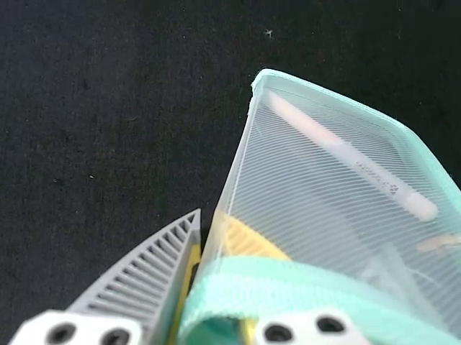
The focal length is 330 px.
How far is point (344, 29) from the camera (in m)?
0.21
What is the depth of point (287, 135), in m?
0.19
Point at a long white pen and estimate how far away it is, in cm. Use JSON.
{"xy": [412, 200], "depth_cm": 19.3}
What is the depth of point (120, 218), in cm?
21.7
